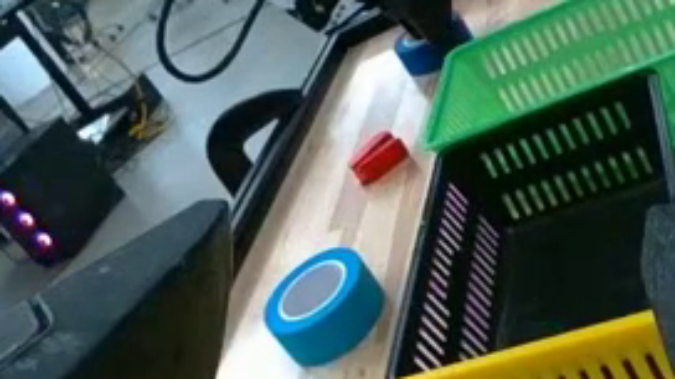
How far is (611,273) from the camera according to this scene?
34.7 cm

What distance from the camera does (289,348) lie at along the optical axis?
42.4cm

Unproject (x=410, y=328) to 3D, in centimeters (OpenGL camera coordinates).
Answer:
(2.9, -5.3, -31.4)

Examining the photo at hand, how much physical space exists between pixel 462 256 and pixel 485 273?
16 mm

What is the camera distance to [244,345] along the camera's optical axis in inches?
18.82

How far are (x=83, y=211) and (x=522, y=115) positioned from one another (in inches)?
133.47

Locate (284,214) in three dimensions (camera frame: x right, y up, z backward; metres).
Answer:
(-0.038, -0.017, -0.590)

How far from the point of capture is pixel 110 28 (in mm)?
4500

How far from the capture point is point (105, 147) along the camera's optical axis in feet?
12.997

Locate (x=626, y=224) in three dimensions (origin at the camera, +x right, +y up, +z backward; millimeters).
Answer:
(133, -16, -365)

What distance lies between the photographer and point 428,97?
0.610m

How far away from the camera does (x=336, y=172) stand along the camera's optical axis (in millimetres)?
594

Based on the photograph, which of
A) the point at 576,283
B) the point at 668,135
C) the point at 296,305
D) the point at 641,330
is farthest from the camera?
the point at 296,305

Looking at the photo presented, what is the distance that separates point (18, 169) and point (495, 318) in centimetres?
336.5

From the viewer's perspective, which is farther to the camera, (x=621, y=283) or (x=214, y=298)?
(x=621, y=283)

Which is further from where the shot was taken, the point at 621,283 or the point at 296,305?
the point at 296,305

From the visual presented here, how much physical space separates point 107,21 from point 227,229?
468.1cm

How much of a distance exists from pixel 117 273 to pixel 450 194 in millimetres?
317

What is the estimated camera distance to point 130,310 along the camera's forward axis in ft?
0.251

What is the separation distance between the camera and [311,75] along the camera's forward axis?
0.765 m

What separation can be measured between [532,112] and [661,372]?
161 millimetres

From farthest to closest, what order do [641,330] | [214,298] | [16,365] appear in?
1. [641,330]
2. [214,298]
3. [16,365]

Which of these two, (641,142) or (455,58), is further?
(455,58)
